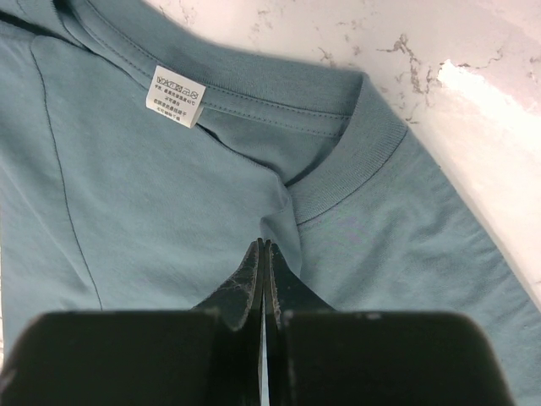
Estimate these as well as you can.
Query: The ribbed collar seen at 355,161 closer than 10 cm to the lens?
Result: No
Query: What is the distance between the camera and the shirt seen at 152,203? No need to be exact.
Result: 20 cm
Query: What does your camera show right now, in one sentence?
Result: My dark gripper is held over a blue-grey shirt lying on a shiny, pale veined surface.
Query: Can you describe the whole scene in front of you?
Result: A blue-grey garment with a stitched neckline is spread over a glossy, pale surface with a veined pattern. A small white label with dark printing sticks out from the neckline. My dark gripper reaches in from the bottom of the view, with its tips over the fabric.
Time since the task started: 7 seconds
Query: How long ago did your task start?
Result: My task started 7 seconds ago.
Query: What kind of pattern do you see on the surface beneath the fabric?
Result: Marble-like veining
